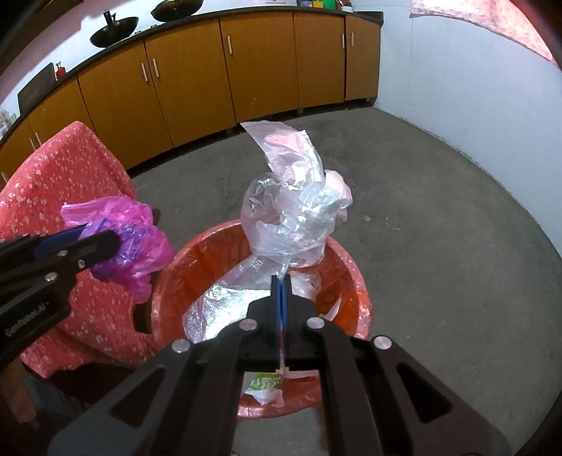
How far away does point (203, 225) sit from the point where this was shot?
[A] 61.7 inches [B] 134.4 inches [C] 28.4 inches [D] 292.7 inches
C
Checking: how far is point (254, 222) from my camera right now?
[A] 9.2 inches [B] 4.9 inches [C] 17.3 inches
B
Estimate the camera's range to point (263, 388).
[A] 3.2 inches [B] 0.7 inches [C] 6.8 inches [D] 1.5 inches
C
how far away is point (299, 124) from the camera in this shot
[A] 80.1 inches [B] 28.1 inches [C] 135.2 inches [D] 47.5 inches
D
Now find how far point (263, 388) is from point (299, 124).
[A] 51.8 inches [B] 78.1 inches [C] 117.8 inches [D] 177.7 inches
A
In this picture, how far from the camera is point (249, 227)?
[A] 2.5 inches [B] 5.0 inches [C] 10.0 inches
B
